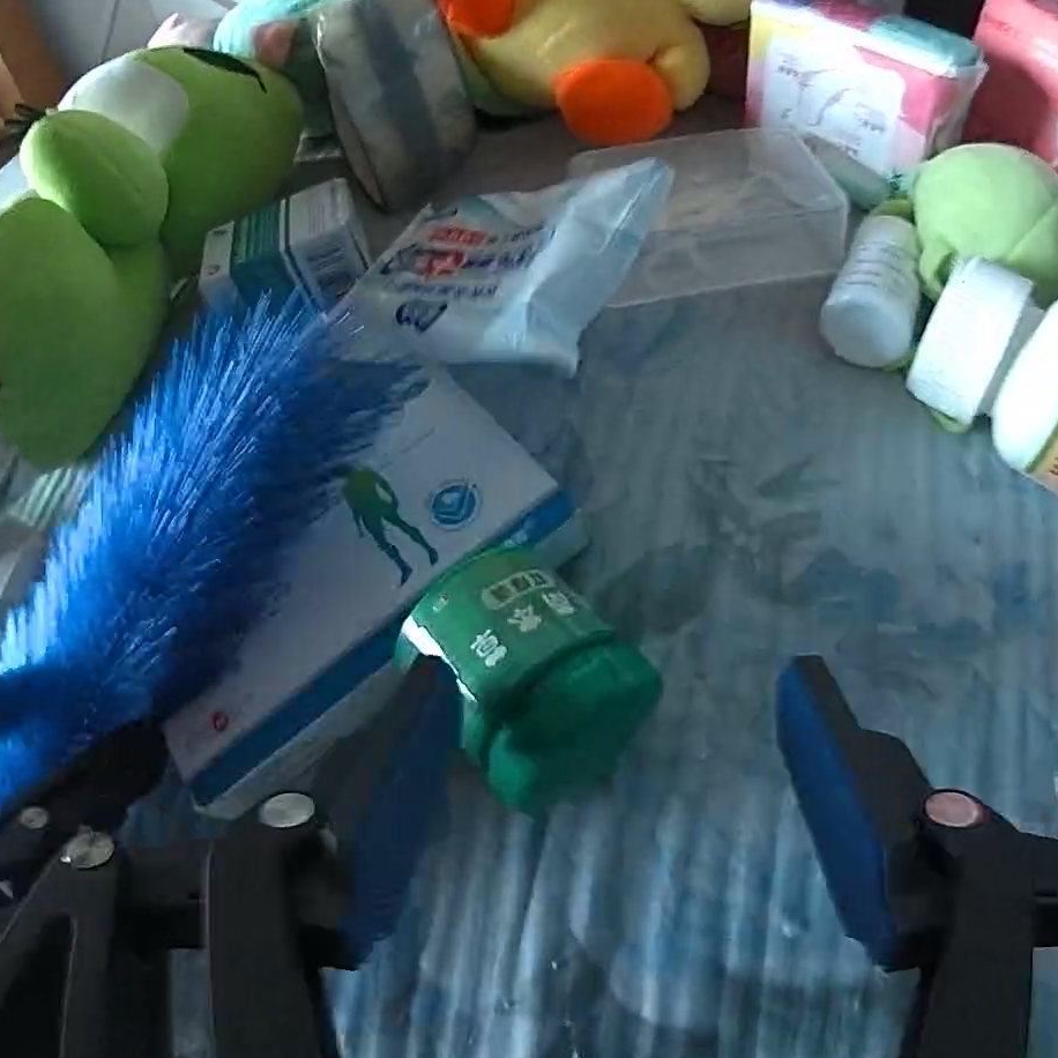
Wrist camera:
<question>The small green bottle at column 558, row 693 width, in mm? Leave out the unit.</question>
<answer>35</answer>
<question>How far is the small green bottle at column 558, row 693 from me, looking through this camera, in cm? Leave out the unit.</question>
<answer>12.2</answer>
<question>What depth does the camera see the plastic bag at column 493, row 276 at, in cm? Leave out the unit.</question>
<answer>17.5</answer>
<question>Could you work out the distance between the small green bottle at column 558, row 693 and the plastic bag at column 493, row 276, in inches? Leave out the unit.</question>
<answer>4.2</answer>
